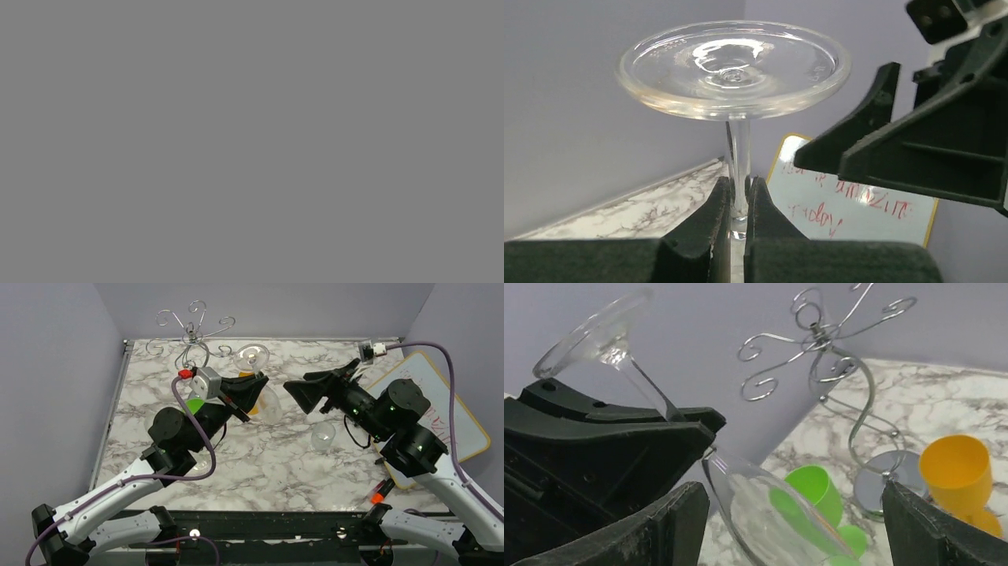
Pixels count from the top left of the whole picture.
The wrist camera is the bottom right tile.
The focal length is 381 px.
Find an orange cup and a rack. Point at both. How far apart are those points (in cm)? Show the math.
Orange cup: at (959, 470), depth ≈ 49.7 cm
Rack: at (819, 333), depth ≈ 47.2 cm
Difference in the image plane ≈ 25.3 cm
Depth difference = 49.7 − 47.2 = 2.5 cm
Distance = √(difference in the image plane² + depth difference²) = √(25.3² + 2.5²) = 25.4 cm
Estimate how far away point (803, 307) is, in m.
0.902
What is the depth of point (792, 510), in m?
0.209
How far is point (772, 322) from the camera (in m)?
0.880
